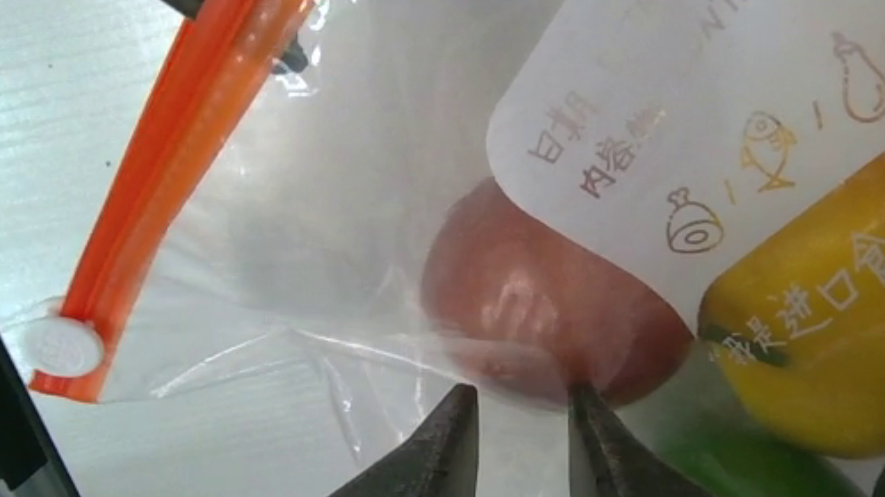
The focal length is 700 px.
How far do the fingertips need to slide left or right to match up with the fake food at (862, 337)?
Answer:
The TCP must translate sideways to align with the fake food at (862, 337), by 6.2 cm right.
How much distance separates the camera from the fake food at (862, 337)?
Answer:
From the lens, the fake food at (862, 337) is about 12.5 cm away.
